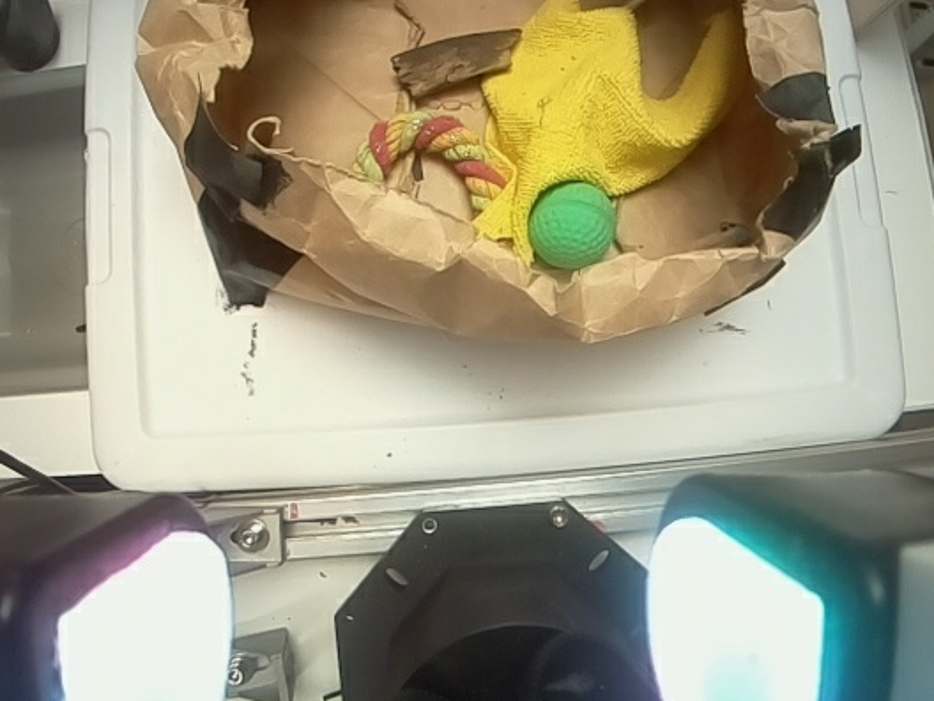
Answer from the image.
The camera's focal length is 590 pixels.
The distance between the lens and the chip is 275 mm.
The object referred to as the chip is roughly 63 mm long.
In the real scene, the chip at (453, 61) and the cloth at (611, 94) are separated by 76 mm, point to point.
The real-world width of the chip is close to 21 mm.
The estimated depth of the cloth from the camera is 251 mm.
